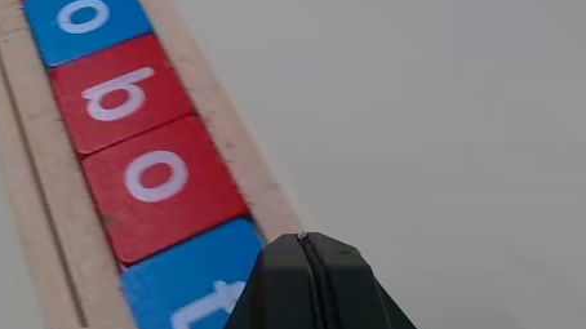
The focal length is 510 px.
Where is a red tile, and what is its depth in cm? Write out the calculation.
Pixel: (163, 187)
Edges: (101, 214), (221, 160)
Apparent span = sqrt((221 - 101)**2 + (214 - 160)**2) = 132 px
Actual span ~ 3.1 cm
Depth = focal length * actual span / apparent span = 510 * 3.1 / 132 = 12.0 cm
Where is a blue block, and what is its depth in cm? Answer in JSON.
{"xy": [92, 13], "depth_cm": 14.8}
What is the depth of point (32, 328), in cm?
11.6
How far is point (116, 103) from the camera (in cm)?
13.2
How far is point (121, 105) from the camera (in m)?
0.132
